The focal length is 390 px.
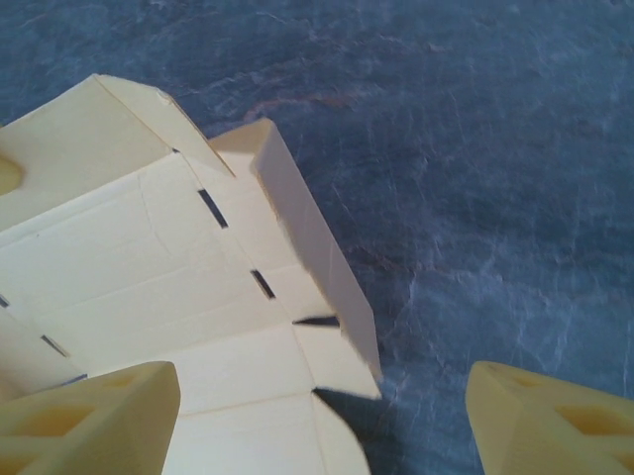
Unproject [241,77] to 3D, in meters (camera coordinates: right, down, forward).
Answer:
(-0.058, -0.114, 0.281)

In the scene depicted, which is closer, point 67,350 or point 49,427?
point 49,427

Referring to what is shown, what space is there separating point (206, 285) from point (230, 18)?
0.222 metres

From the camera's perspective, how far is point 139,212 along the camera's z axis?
0.167 m

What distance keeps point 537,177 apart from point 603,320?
7.1 cm

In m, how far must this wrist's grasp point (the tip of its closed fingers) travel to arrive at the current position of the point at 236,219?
0.089

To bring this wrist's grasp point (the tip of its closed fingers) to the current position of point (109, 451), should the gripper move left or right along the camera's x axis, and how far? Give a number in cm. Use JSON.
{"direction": "left", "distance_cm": 3.7}

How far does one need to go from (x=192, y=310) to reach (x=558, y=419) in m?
0.172

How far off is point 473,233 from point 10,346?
272 millimetres

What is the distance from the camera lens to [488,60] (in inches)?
8.26

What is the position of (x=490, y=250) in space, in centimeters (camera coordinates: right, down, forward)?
(8.4, 0.8, 19.0)

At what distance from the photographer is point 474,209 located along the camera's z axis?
0.648 ft

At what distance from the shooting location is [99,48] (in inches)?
14.23

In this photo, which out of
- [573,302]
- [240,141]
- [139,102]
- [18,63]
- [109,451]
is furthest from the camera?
[18,63]

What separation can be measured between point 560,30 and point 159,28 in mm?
303

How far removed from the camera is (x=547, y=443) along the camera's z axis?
0.062 meters

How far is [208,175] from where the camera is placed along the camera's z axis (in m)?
0.153

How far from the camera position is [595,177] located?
17.8 cm

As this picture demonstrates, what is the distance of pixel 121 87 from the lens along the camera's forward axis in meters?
0.119

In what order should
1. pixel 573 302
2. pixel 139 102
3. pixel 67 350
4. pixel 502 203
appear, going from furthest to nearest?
1. pixel 67 350
2. pixel 502 203
3. pixel 573 302
4. pixel 139 102

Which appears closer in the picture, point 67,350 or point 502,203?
point 502,203

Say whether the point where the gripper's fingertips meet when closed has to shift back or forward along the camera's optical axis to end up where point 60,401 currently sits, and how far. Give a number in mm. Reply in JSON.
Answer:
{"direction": "back", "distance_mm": 22}

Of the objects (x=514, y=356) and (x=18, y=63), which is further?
(x=18, y=63)

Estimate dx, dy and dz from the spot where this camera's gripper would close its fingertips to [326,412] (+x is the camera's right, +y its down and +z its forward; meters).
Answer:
(0.002, 0.058, 0.108)

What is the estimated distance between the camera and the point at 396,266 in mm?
207

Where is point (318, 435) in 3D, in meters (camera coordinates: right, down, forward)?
(-0.001, 0.106, 0.202)

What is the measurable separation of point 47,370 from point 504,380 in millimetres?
267
